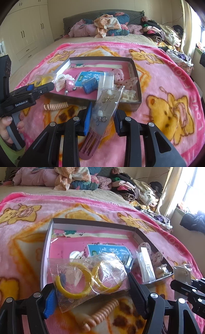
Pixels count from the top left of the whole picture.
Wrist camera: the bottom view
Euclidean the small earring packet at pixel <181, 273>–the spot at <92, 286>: 16.6 centimeters
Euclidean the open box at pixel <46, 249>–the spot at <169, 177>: 209.6 centimeters
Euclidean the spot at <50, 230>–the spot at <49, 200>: 30.4 centimeters
